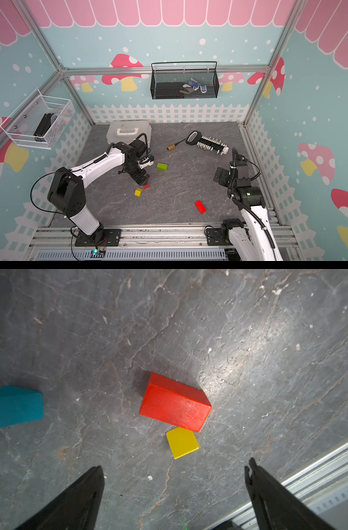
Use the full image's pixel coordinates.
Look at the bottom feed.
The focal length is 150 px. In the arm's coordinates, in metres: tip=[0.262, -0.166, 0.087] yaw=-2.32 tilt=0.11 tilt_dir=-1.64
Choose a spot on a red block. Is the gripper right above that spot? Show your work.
Red block: at (175, 403)
Where the gripper would land: (167, 412)
Offset right in the picture ≈ 0.007 m
Offset up in the picture ≈ 0.024 m
Picture right, in the arm's axes = (cos(yaw), sin(yaw)) = (cos(-2.32), sin(-2.32)) = (-0.681, -0.732)
Picture up, in the arm's axes = (-sin(yaw), cos(yaw)) = (0.732, -0.681)
Move = offset right × picture right + offset up × picture up = 0.007 × (-0.681, -0.732) + 0.024 × (0.732, -0.681) = (0.013, -0.021) m
New position = tip + move = (0.262, -0.166) + (0.013, -0.021) = (0.275, -0.187) m
Distance to move = √(0.013² + (-0.021)²) = 0.025 m
Lined up (within 0.02 m)? 0.025 ≥ 0.02, so no
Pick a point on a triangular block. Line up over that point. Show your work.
Triangular block: at (7, 406)
Where the gripper would land: (167, 412)
Offset right in the picture ≈ -0.140 m
Offset up in the picture ≈ 0.023 m
Picture right, in the arm's axes = (cos(yaw), sin(yaw)) = (cos(-2.32), sin(-2.32)) = (-0.681, -0.732)
Picture up, in the arm's axes = (-sin(yaw), cos(yaw)) = (0.732, -0.681)
Move = offset right × picture right + offset up × picture up = -0.140 × (-0.681, -0.732) + 0.023 × (0.732, -0.681) = (0.112, 0.087) m
New position = tip + move = (0.262, -0.166) + (0.112, 0.087) = (0.374, -0.079) m
Distance to move = √(0.112² + 0.087²) = 0.142 m
Already lined up (within 0.02 m)? 0.142 ≥ 0.02, so no
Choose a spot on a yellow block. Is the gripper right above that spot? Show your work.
Yellow block: at (183, 442)
Where the gripper would land: (167, 412)
Offset right in the picture ≈ 0.017 m
Offset up in the picture ≈ -0.032 m
Picture right, in the arm's axes = (cos(yaw), sin(yaw)) = (cos(-2.32), sin(-2.32)) = (-0.681, -0.732)
Picture up, in the arm's axes = (-sin(yaw), cos(yaw)) = (0.732, -0.681)
Move = offset right × picture right + offset up × picture up = 0.017 × (-0.681, -0.732) + (-0.032) × (0.732, -0.681) = (-0.035, 0.009) m
New position = tip + move = (0.262, -0.166) + (-0.035, 0.009) = (0.227, -0.157) m
Distance to move = √((-0.035)² + 0.009²) = 0.036 m
Lined up (within 0.02 m)? 0.036 ≥ 0.02, so no
